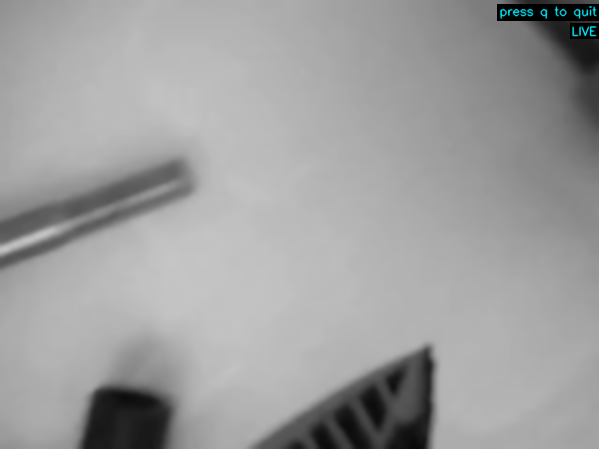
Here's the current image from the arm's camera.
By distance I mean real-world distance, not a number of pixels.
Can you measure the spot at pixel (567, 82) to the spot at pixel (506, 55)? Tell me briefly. Roughly 3.3 cm in a straight line.
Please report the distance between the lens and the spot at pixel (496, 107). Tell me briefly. Around 21.2 cm.
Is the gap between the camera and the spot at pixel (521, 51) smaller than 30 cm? yep
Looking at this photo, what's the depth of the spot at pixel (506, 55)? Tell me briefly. Somewhere near 20.9 cm.
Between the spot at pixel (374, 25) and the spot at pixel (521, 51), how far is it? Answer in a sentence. They're about 7.3 cm apart.
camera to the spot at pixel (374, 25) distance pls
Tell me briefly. 21.0 cm or so.
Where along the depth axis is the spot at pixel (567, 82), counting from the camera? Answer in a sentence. I'd estimate 20.8 cm.
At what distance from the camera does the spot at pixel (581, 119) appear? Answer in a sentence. The depth is 21.0 cm.
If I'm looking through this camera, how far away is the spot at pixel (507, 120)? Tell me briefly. Roughly 21.2 cm from the viewpoint.
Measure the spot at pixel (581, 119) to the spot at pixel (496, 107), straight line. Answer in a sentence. I get 4.2 cm.
